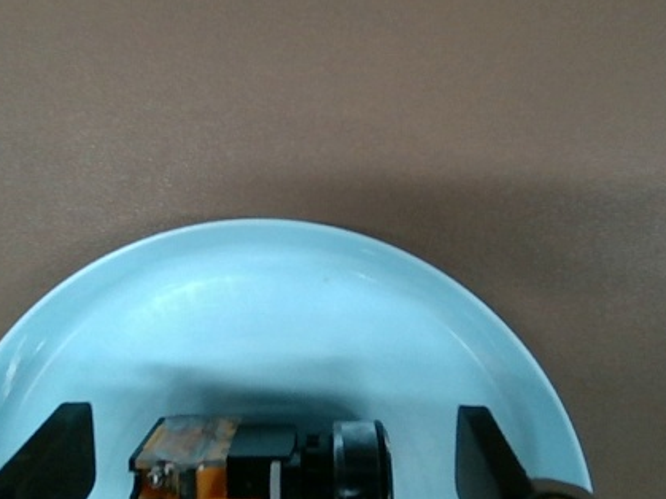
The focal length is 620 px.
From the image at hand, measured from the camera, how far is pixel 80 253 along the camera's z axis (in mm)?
187

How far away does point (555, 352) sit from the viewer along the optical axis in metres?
0.192

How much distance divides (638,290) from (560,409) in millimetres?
47

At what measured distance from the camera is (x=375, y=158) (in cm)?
18.7

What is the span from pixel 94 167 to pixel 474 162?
116 millimetres

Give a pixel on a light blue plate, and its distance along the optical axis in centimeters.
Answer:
(261, 296), 17.9 centimeters

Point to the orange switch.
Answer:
(261, 495)

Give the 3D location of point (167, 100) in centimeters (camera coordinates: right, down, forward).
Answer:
(-5.1, -4.6, 18.4)

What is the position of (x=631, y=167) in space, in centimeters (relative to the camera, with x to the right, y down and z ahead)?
(9.1, -2.5, 18.9)

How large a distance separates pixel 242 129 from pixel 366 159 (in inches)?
1.53

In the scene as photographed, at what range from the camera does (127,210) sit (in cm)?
18.6

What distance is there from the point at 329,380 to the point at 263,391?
2.0 centimetres

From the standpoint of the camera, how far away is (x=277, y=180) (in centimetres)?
18.6

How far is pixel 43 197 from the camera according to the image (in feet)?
0.608

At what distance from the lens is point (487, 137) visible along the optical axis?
0.613ft

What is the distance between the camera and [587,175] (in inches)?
7.42
